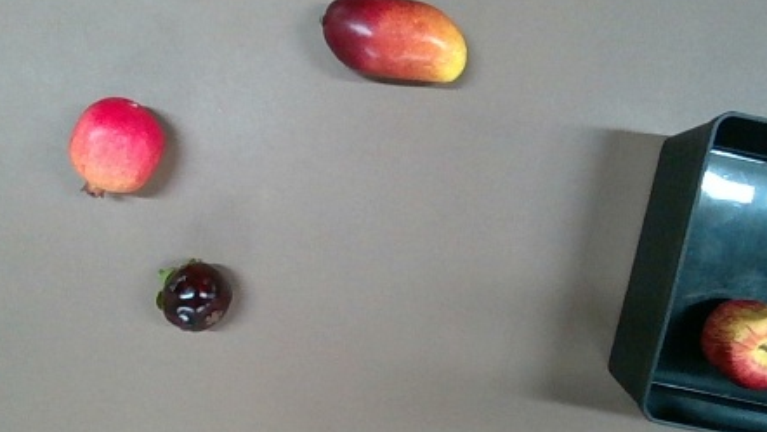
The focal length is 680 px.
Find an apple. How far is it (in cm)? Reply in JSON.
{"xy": [752, 342], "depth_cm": 54.2}
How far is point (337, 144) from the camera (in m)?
0.600
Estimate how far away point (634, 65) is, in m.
0.585
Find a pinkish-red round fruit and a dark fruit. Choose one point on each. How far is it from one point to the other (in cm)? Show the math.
Pinkish-red round fruit: pixel (117, 143), depth ≈ 53.7 cm
Dark fruit: pixel (193, 299), depth ≈ 57.1 cm
Offset across the image ≈ 13.8 cm
Depth offset = 57.1 - 53.7 = 3.4 cm
Straight-line distance = sqrt(offset across the image^2 + depth offset^2) = sqrt(13.8^2 + 3.4^2) = 14.2 cm
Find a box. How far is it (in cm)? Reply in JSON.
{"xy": [764, 207], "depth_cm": 59.5}
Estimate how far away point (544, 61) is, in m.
0.587
